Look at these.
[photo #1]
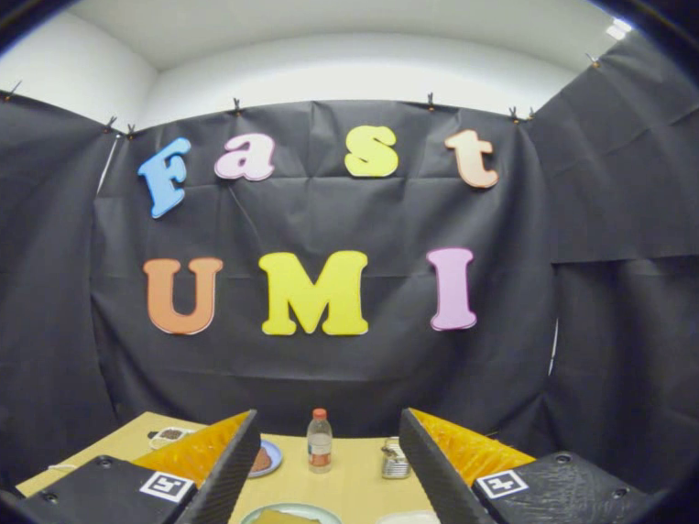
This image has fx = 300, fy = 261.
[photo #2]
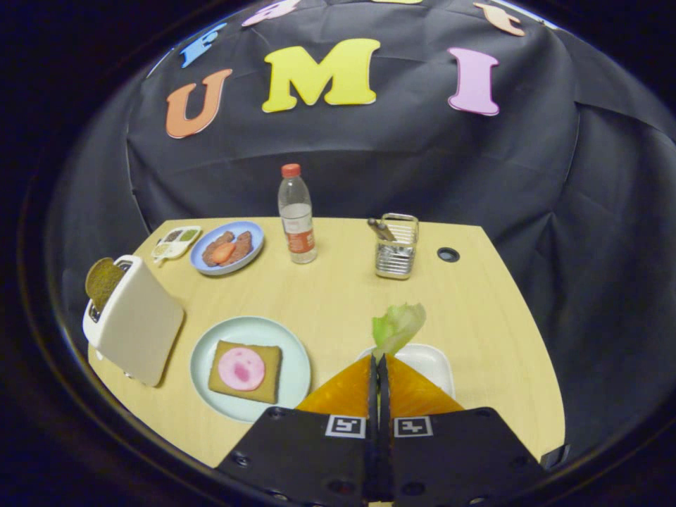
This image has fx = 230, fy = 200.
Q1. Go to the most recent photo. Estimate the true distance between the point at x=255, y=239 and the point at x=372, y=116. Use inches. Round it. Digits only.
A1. 20

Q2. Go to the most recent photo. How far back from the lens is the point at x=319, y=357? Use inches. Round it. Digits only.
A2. 12

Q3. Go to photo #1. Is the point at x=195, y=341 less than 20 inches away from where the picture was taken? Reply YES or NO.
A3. NO

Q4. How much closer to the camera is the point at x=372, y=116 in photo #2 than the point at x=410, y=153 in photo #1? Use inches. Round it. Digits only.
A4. 19

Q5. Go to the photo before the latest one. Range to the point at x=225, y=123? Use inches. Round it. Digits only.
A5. 41

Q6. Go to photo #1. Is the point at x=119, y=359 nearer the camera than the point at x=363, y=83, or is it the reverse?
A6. point at x=119, y=359

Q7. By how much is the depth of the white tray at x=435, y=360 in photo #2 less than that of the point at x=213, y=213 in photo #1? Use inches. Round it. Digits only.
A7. 28

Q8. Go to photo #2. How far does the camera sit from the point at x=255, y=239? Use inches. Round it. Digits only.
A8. 22

